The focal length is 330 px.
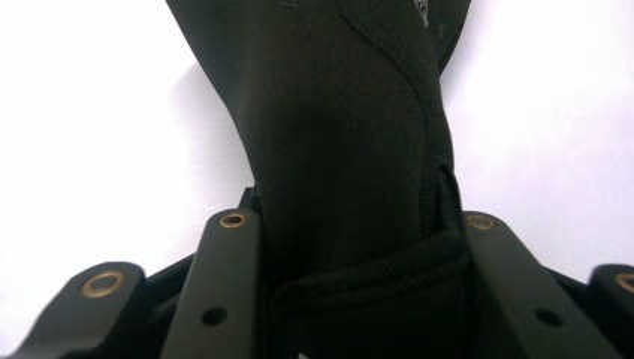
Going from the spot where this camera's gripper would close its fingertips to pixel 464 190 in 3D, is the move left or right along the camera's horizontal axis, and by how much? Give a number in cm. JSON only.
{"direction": "right", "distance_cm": 5.1}

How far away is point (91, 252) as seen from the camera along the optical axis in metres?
0.123

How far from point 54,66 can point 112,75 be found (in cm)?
2.9

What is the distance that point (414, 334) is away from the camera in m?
0.064

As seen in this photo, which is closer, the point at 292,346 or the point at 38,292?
the point at 292,346

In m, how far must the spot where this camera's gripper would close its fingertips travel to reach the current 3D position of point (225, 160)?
0.047

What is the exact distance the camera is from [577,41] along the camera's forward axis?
13.5cm

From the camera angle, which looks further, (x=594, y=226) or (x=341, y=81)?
(x=594, y=226)

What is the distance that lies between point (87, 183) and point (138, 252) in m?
0.037

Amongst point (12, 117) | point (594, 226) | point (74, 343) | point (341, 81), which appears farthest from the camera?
point (12, 117)

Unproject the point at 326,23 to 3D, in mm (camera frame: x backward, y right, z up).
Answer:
(-70, 2, 34)

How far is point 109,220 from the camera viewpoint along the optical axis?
126 millimetres

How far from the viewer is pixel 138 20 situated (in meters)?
0.151

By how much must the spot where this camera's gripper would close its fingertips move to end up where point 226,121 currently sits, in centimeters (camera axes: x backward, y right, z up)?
(-2.7, -4.2, 1.9)

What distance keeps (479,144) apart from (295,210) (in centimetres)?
8.8

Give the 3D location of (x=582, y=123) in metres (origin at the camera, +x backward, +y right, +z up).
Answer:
(-0.126, 0.104, 0.022)

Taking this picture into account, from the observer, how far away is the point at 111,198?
0.129 meters

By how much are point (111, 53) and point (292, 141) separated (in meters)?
0.127

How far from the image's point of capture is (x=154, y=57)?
14.5 cm

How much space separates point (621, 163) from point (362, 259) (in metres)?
0.119

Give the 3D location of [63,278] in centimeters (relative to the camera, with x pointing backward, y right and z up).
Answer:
(-12.1, -9.5, -3.7)

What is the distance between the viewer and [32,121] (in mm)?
140

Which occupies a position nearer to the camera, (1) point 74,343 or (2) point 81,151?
(1) point 74,343

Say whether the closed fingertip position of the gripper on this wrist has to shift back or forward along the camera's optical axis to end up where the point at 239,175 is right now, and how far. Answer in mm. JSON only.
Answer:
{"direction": "forward", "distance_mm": 20}

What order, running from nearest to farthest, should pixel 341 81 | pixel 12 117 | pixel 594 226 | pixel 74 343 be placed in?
pixel 74 343 < pixel 341 81 < pixel 594 226 < pixel 12 117

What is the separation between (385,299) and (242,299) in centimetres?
2.7

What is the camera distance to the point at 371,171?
68mm
